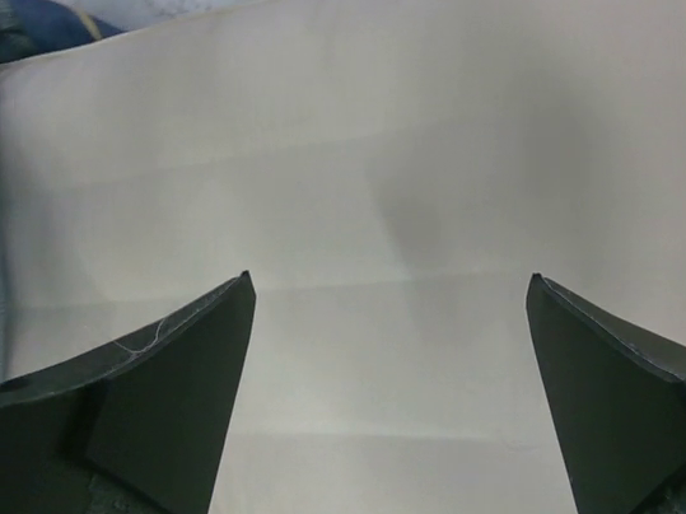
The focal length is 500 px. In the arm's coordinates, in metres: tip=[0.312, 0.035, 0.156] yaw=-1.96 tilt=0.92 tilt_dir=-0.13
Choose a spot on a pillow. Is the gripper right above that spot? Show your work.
Pillow: at (416, 225)
Spot straight below the gripper: (439, 270)
Error right in the image ≈ -0.010 m
Error up in the image ≈ 0.019 m
Image right, in the arm's axes = (cos(yaw), sin(yaw)) = (cos(-1.96), sin(-1.96)) = (-0.379, -0.925)
Image up, in the arm's axes = (-sin(yaw), cos(yaw)) = (0.925, -0.379)
Move = error right * image right + error up * image up = -0.010 * (-0.379, -0.925) + 0.019 * (0.925, -0.379) = (0.021, 0.002) m
Target = tip + move = (0.312, 0.035) + (0.021, 0.002) = (0.333, 0.037) m
Length of the move = sqrt(0.021^2 + 0.002^2) = 0.021 m
Lined up (within 0.02 m)? 0.021 >= 0.02, so no
